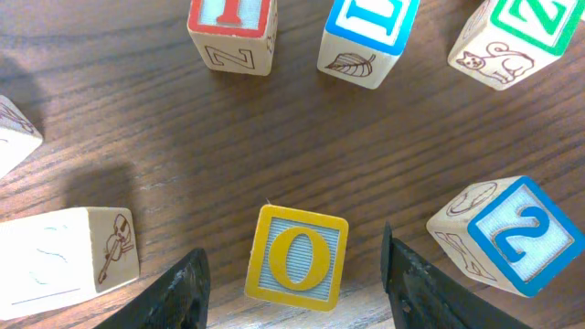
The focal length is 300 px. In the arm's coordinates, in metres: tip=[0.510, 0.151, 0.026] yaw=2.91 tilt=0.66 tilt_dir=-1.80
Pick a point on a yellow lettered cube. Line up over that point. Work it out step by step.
Yellow lettered cube: pixel (295, 268)
Going straight down, the gripper lands at: (288, 272)
Error right in the image: about 0.003 m
Error up in the image: about 0.002 m
Image right, in the arm's axes = (cos(yaw), sin(yaw)) = (cos(2.91), sin(2.91)) = (-0.973, 0.230)
Image up, in the arm's axes = (-sin(yaw), cos(yaw)) = (-0.230, -0.973)
Move = error right * image right + error up * image up = 0.003 * (-0.973, 0.230) + 0.002 * (-0.230, -0.973) = (-0.003, -0.001) m
Target = tip + move = (0.510, 0.151) + (-0.003, -0.001) = (0.507, 0.150) m
Distance to move = sqrt((-0.003)^2 + (-0.001)^2) = 0.003 m
Lined up before the move (within 0.02 m)? 0.003 < 0.02, so yes
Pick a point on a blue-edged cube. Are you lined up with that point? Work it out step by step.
Blue-edged cube: pixel (368, 26)
Going straight down, the gripper lands at: (288, 272)
Error right in the image: about 0.029 m
Error up in the image: about 0.087 m
Image right, in the arm's axes = (cos(yaw), sin(yaw)) = (cos(2.91), sin(2.91)) = (-0.973, 0.230)
Image up, in the arm's axes = (-sin(yaw), cos(yaw)) = (-0.230, -0.973)
Move = error right * image right + error up * image up = 0.029 * (-0.973, 0.230) + 0.087 * (-0.230, -0.973) = (-0.048, -0.078) m
Target = tip + move = (0.510, 0.151) + (-0.048, -0.078) = (0.462, 0.073) m
Distance to move = sqrt((-0.048)^2 + (-0.078)^2) = 0.092 m
Lined up (within 0.02 m)? 0.092 >= 0.02, so no
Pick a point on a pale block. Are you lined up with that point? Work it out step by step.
Pale block: pixel (68, 255)
Going straight down, the gripper lands at: (288, 272)
Error right in the image: about -0.070 m
Error up in the image: about 0.005 m
Image right, in the arm's axes = (cos(yaw), sin(yaw)) = (cos(2.91), sin(2.91)) = (-0.973, 0.230)
Image up, in the arm's axes = (-sin(yaw), cos(yaw)) = (-0.230, -0.973)
Move = error right * image right + error up * image up = -0.070 * (-0.973, 0.230) + 0.005 * (-0.230, -0.973) = (0.067, -0.021) m
Target = tip + move = (0.510, 0.151) + (0.067, -0.021) = (0.577, 0.130) m
Distance to move = sqrt(0.067^2 + (-0.021)^2) = 0.070 m
Lined up (within 0.02 m)? 0.070 >= 0.02, so no
